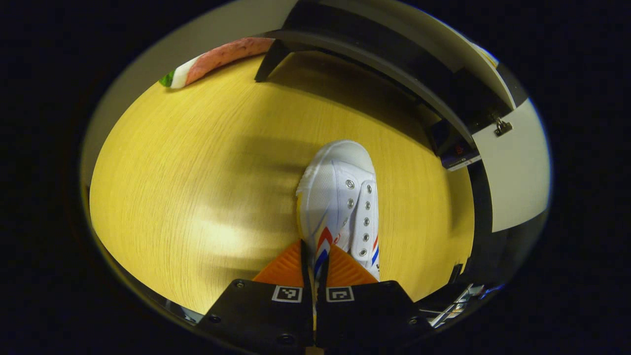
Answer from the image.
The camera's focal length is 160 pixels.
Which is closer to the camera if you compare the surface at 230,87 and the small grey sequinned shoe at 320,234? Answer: not visible
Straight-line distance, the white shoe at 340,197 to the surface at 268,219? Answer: about 8.1 centimetres
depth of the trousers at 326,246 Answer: can't see any trousers
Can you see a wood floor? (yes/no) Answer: yes
